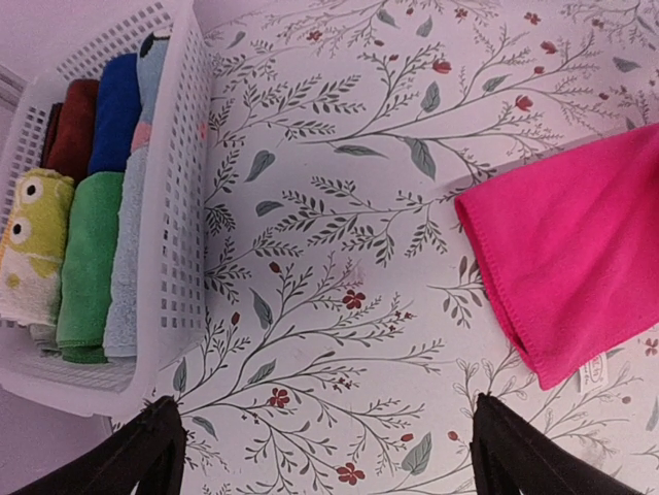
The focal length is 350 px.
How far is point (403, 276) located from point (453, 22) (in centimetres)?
23.6

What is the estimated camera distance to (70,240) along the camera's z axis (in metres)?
0.239

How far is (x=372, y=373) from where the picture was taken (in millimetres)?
223

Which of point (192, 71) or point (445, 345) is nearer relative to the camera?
point (445, 345)

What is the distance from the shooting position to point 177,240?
0.217 m

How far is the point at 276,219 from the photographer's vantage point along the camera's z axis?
0.875 ft

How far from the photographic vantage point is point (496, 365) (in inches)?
7.94

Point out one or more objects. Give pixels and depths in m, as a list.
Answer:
- white lattice basket (175, 206): 0.218 m
- lime-yellow patterned towel (29, 242): 0.220 m

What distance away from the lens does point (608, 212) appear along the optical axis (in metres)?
0.192

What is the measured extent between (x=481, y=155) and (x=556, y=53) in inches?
5.36

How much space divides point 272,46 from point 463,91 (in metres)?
0.190

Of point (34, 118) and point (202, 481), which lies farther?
point (34, 118)

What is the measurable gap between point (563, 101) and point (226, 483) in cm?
41.1

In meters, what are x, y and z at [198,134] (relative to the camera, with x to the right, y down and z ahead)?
(-0.106, -0.089, 0.269)

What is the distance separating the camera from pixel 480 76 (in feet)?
0.810

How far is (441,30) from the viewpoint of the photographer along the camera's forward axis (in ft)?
0.872

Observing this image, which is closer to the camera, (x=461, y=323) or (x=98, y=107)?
(x=461, y=323)

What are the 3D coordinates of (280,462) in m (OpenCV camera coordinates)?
(-0.034, 0.163, 0.224)
